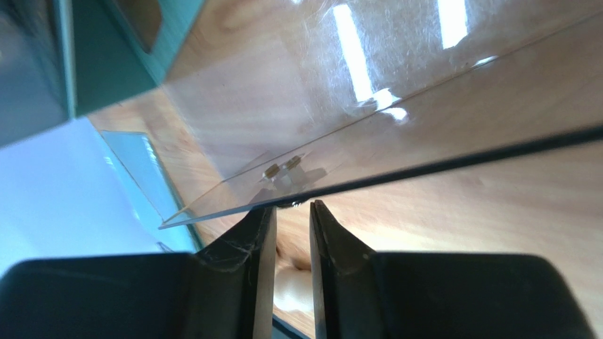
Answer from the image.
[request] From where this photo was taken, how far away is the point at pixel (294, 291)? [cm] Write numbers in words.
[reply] twenty-six centimetres
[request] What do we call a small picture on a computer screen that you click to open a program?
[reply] An icon
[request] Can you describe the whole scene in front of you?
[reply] I'm looking closely at a clear, shiny plastic-like panel with a dark edge, above a light brown surface that looks like wood. My two dark gripper fingers reach up from the bottom, near the panel's edge. There are teal and pale blue things on the left, and a blurry pale object is partly hidden behind my fingers.
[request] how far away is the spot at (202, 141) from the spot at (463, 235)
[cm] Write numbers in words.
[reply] twenty-four centimetres
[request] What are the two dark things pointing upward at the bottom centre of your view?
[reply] They are the fingers of my gripper.
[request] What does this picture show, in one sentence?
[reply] It shows my dark gripper fingers next to the dark edge of a clear, shiny panel, with a light brown surface behind it and teal items off to the left.
